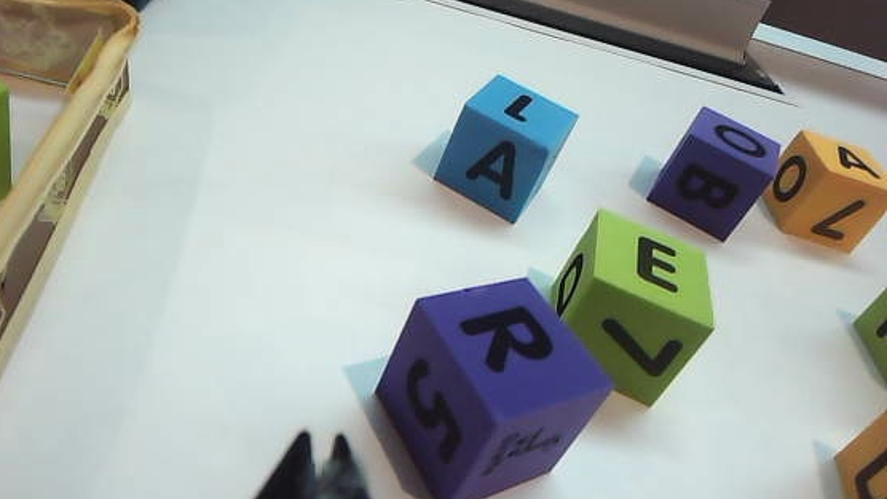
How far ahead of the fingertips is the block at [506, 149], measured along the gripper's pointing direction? 26.4 cm more.
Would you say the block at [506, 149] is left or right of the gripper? I'm going with right.
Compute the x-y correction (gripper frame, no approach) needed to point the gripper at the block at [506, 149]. It's 6.6 cm right and 8.8 cm down in the gripper's frame.
